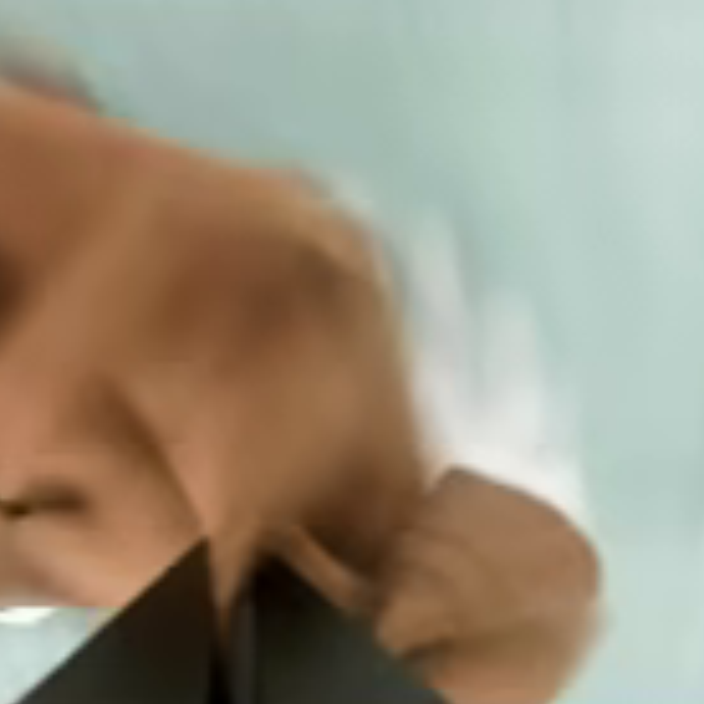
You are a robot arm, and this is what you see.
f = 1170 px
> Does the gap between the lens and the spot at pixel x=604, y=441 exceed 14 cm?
yes
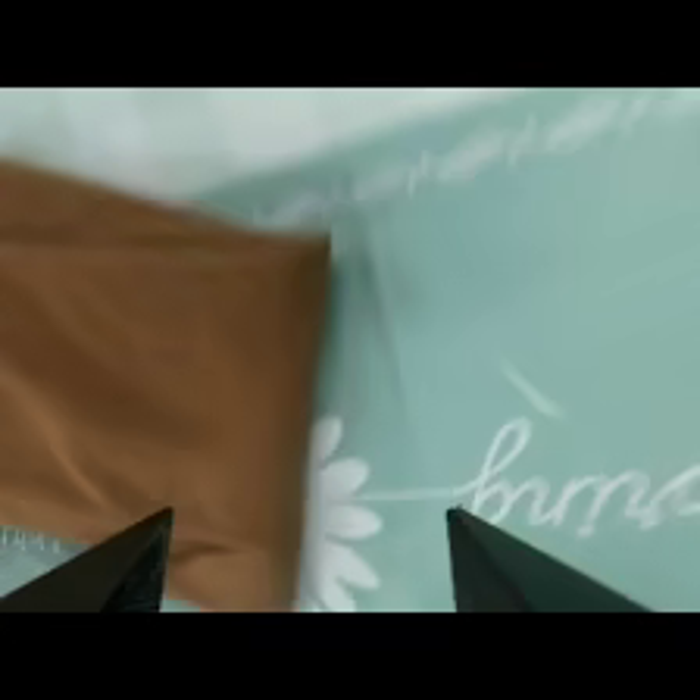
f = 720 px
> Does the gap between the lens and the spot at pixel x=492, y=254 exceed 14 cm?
yes
